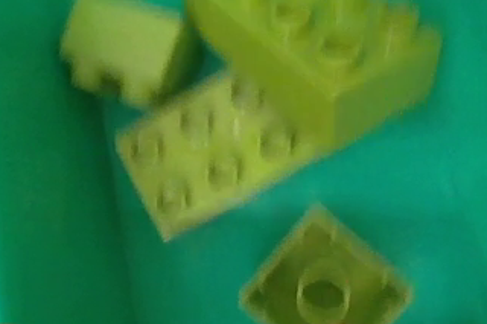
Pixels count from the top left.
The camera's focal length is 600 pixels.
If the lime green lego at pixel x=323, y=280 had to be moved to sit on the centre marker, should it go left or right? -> left
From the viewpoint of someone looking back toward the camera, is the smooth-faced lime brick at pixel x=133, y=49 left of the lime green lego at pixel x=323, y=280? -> no
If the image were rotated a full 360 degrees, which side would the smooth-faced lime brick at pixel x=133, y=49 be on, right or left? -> left
